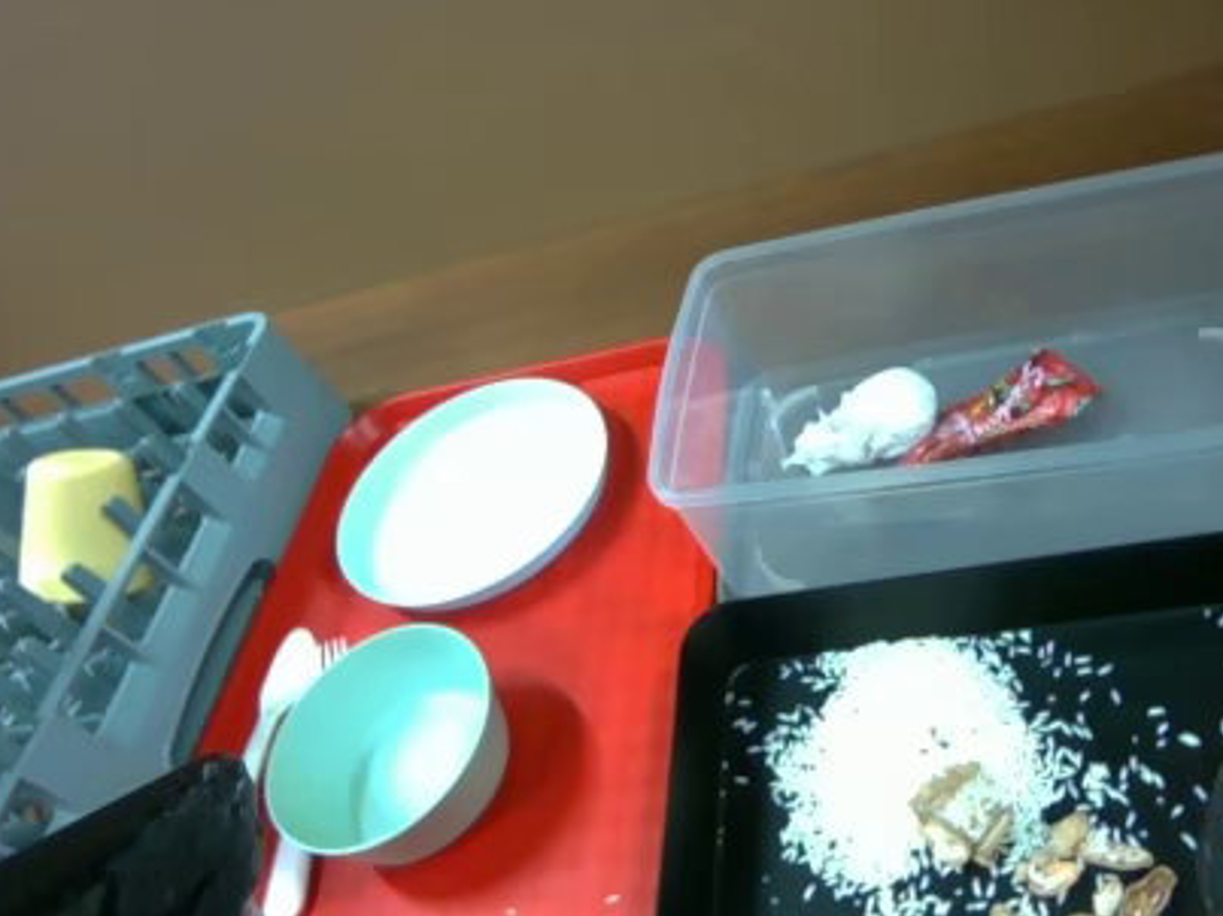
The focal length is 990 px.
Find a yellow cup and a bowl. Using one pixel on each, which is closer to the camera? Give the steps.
Yellow cup: pixel (74, 480), depth ≈ 60.1 cm
Bowl: pixel (389, 750), depth ≈ 51.2 cm
Compare the depths: 51.2 < 60.1
Closer: bowl
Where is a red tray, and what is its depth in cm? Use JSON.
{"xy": [526, 911], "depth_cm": 43.4}
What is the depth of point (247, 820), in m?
0.095
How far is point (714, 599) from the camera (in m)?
0.518
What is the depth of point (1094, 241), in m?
0.513
